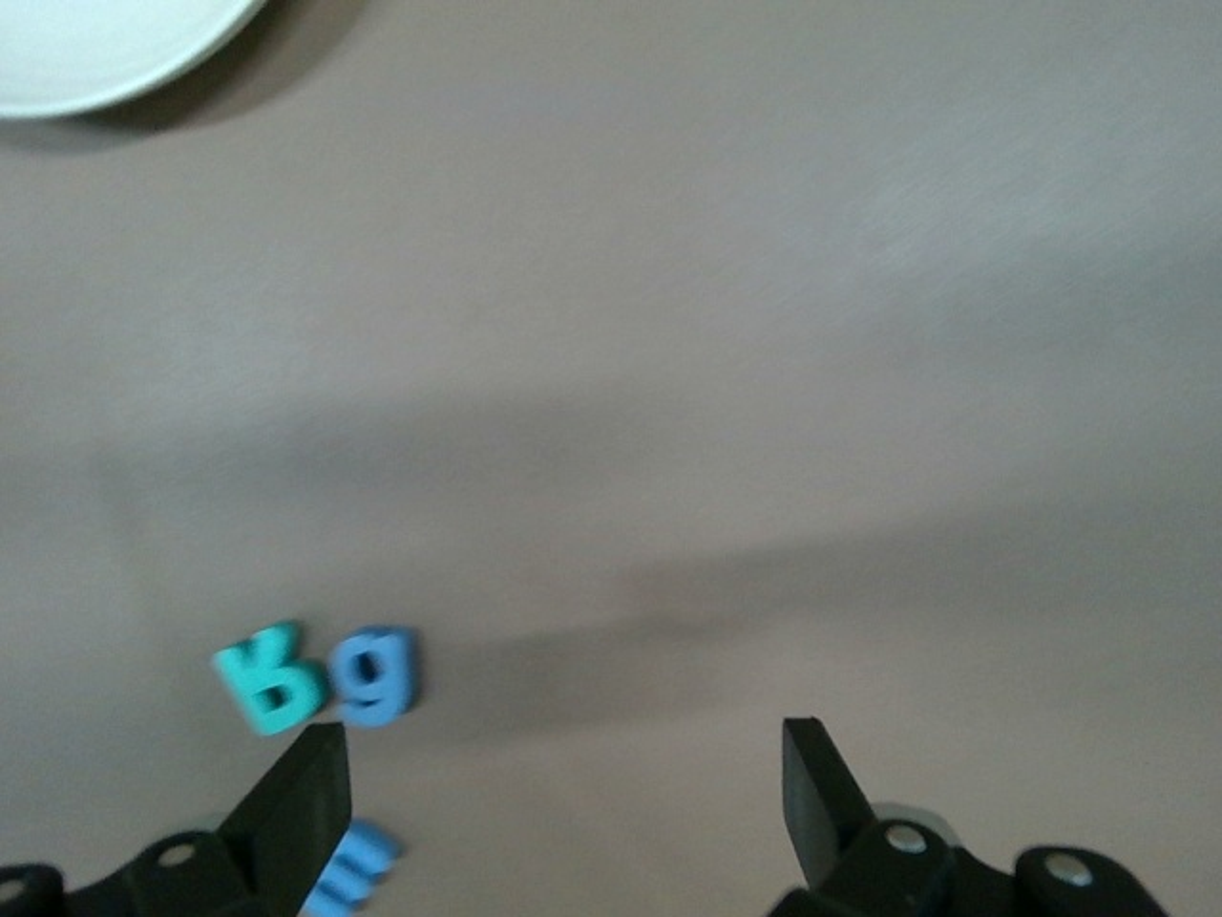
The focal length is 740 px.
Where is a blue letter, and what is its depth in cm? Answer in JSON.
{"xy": [277, 688], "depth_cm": 25.6}
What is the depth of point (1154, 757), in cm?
24.1
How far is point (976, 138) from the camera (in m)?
0.214
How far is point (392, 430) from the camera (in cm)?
24.0
